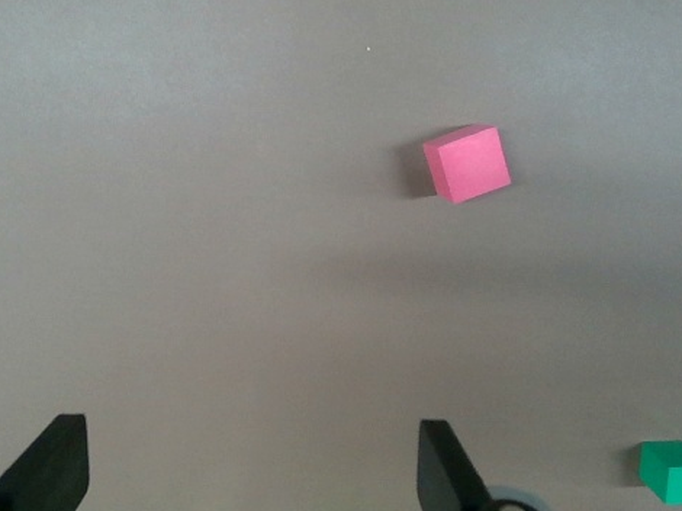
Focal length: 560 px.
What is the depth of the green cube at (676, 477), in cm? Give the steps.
Actual size ≈ 7.0 cm
Edge pixels: (676, 442), (676, 504)
Size in the image = 504 - 442 = 62 px
Distance = focal length × actual size / size in the image = 560 × 7.0 / 62 = 63.2 cm
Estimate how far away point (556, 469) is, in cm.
69.0
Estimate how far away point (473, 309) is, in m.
0.642
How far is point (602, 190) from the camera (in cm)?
61.1
